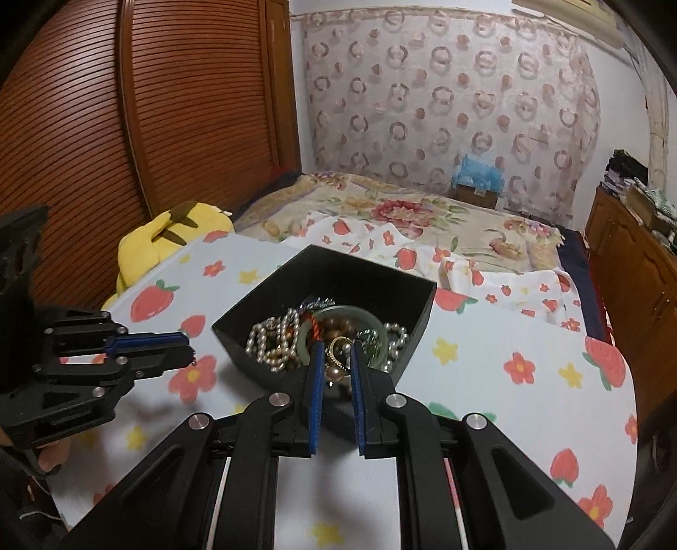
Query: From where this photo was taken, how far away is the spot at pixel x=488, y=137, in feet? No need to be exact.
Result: I'd say 5 feet.
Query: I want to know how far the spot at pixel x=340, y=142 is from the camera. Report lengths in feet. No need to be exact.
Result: Roughly 6 feet from the viewpoint.
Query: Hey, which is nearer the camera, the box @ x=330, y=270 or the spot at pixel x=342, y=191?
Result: The box @ x=330, y=270 is closer to the camera.
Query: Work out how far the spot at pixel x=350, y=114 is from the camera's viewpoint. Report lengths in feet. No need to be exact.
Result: I'd say 6 feet.
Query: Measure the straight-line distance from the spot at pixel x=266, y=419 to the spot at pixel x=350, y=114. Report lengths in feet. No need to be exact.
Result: Estimated: 7 feet.
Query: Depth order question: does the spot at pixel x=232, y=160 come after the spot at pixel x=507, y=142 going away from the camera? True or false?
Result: false
